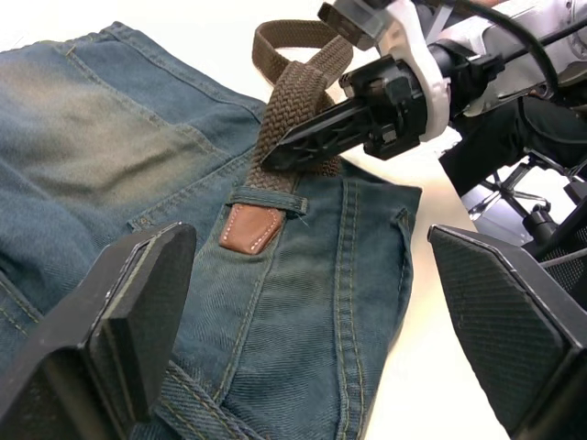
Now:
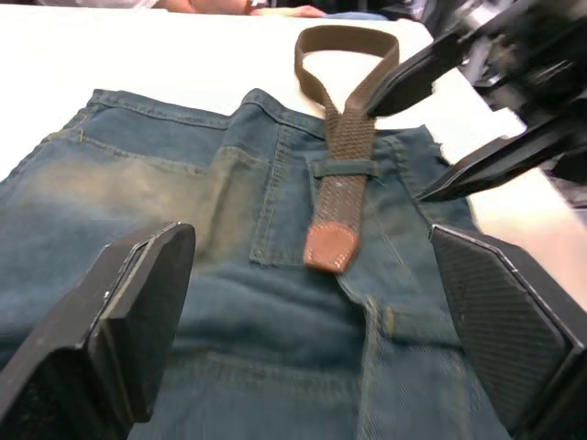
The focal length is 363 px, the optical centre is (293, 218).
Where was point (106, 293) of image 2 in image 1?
on the gripper
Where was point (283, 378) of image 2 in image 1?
hidden
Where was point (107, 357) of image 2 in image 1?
on the gripper
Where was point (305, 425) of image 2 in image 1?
hidden
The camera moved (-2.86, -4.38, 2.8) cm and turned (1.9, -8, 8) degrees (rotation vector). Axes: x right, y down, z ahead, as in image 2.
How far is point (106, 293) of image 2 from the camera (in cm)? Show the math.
Same point in image 1: it moves with the camera, so can't triangulate
Depth ≈ 6.1 cm
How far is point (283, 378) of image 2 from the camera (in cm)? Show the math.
Same point in image 1: hidden, so can't triangulate
Depth ≈ 16.5 cm
